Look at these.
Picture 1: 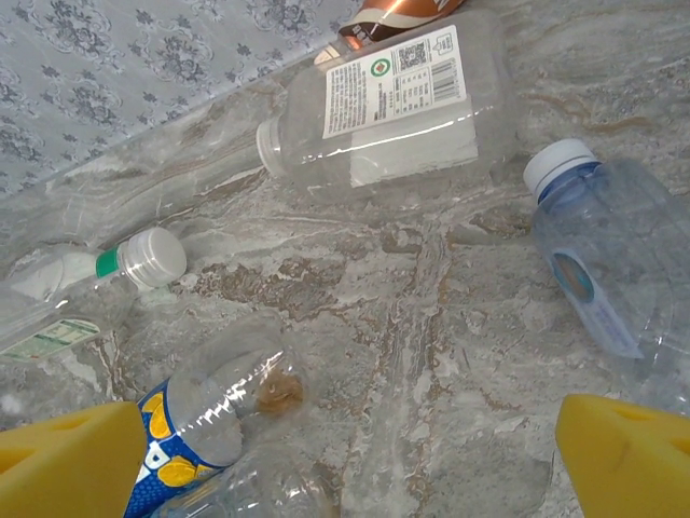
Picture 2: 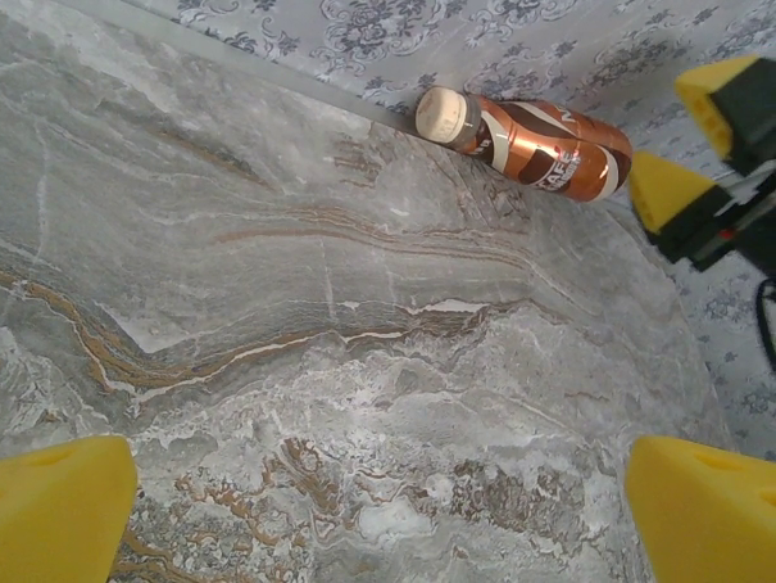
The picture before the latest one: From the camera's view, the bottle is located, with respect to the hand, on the left.
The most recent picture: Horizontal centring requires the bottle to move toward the left.
